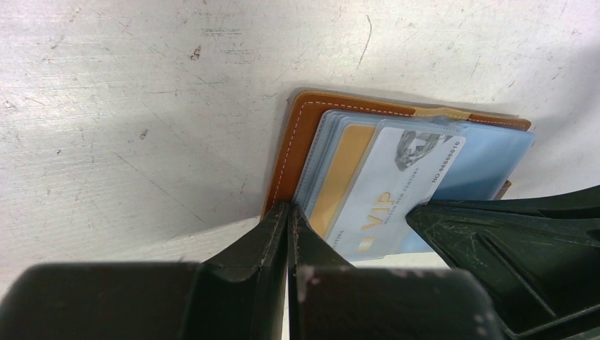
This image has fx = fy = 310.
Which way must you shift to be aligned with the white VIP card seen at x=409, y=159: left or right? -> right
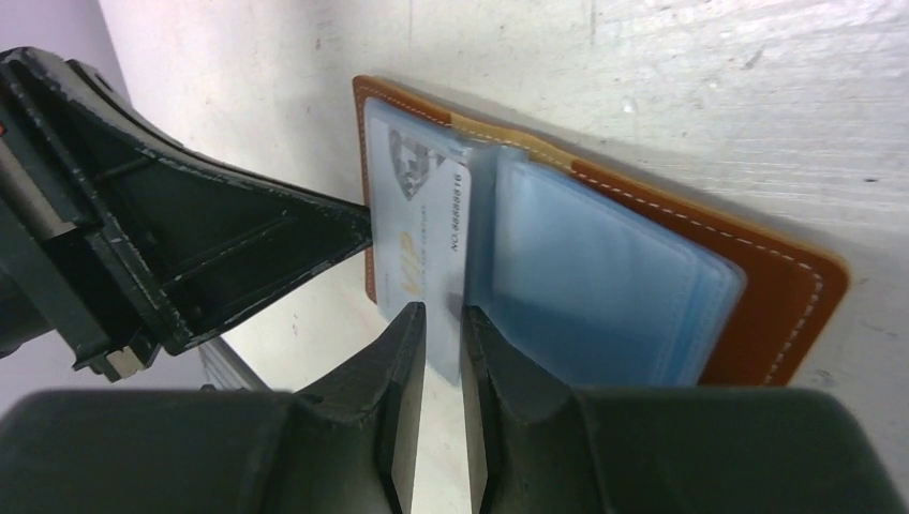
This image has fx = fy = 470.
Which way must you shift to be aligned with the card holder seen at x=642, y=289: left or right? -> right
